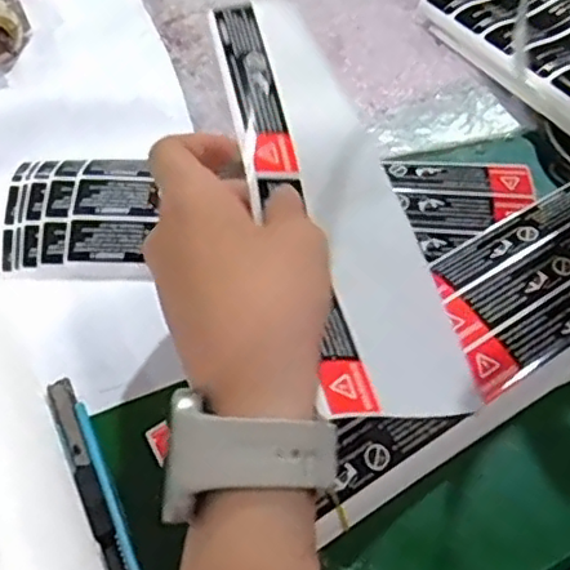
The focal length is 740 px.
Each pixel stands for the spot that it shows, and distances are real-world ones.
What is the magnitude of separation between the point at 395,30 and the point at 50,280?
26.9 centimetres

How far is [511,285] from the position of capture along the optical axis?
1.103 ft

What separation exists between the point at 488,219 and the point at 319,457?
0.625 feet

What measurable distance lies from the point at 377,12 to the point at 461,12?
0.060 metres

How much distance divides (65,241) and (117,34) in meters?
0.181

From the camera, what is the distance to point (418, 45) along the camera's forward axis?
463 millimetres

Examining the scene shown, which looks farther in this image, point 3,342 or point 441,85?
point 441,85

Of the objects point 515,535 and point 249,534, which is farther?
point 515,535

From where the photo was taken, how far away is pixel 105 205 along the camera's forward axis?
39.1 centimetres

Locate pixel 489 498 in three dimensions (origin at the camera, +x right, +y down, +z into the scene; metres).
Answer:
(0.081, 0.083, 0.300)

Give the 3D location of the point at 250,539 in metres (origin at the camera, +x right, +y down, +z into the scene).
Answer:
(-0.010, 0.075, 0.232)

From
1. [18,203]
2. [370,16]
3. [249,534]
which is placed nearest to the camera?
[249,534]

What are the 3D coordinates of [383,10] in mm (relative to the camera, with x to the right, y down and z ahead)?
(68, -189, 488)

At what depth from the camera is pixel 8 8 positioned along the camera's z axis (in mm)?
487

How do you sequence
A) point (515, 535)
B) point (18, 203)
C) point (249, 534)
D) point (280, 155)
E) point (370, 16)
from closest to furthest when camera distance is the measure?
1. point (249, 534)
2. point (515, 535)
3. point (280, 155)
4. point (18, 203)
5. point (370, 16)

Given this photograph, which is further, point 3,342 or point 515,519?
point 3,342

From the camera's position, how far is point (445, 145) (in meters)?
0.420

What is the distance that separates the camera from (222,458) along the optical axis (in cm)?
23.4

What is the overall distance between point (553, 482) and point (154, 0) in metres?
0.408

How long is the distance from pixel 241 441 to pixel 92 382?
0.140 meters

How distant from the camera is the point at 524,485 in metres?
0.300

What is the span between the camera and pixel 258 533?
23.3cm

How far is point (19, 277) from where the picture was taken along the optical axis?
388 mm
